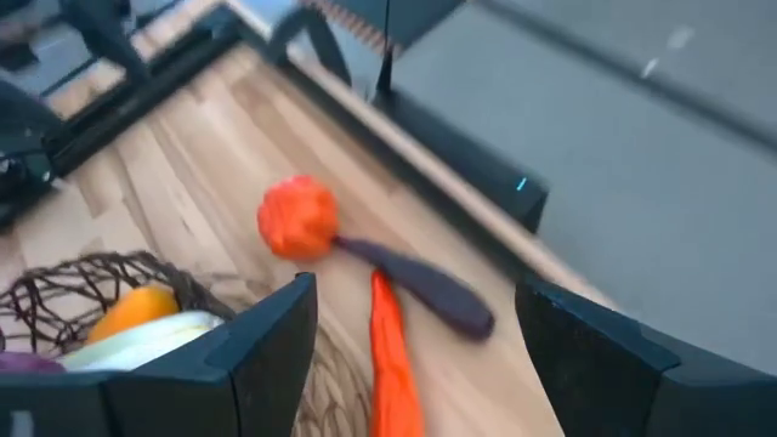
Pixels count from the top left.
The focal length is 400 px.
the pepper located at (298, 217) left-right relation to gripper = Left
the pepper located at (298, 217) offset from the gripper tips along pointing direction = 234 millimetres
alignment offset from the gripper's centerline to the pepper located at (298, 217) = Left by 89 millimetres, down by 65 millimetres
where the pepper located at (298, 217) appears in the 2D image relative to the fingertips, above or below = Above
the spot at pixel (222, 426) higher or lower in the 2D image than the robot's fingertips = Lower
